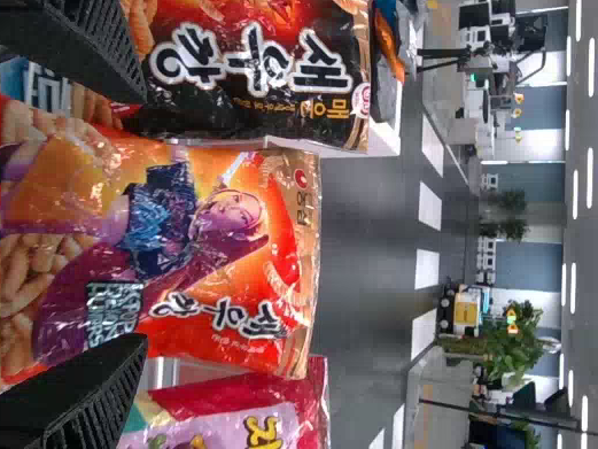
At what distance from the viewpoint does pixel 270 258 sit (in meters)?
0.305

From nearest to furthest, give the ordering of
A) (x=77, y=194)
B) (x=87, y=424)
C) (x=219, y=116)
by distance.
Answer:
1. (x=87, y=424)
2. (x=77, y=194)
3. (x=219, y=116)

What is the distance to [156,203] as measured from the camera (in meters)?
0.280

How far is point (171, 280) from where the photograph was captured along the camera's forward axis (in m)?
0.285

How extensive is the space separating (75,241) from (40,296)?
0.036 meters

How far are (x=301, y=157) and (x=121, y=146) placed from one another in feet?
0.413

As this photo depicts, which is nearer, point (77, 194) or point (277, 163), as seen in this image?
point (77, 194)

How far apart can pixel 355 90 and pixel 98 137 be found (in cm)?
17.0

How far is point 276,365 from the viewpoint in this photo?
0.321 meters

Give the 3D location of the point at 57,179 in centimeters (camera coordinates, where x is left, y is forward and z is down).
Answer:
(13.7, 26.5, -2.6)

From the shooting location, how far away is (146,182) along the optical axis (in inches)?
10.94

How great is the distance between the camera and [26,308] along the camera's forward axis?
0.263 meters

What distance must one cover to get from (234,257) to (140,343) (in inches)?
5.59

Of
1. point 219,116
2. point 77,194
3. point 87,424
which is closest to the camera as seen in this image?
point 87,424

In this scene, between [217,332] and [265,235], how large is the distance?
7.2cm

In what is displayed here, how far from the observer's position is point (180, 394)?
1.050 feet

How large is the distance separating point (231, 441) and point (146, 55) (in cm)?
26.2

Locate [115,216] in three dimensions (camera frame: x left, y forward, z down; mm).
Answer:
(108, 274, -5)

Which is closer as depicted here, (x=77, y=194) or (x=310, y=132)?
(x=77, y=194)

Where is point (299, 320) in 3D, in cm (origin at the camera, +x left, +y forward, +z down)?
(0.0, 32.1, 6.8)

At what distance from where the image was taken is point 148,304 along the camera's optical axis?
0.285 m

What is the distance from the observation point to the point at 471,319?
22.049ft
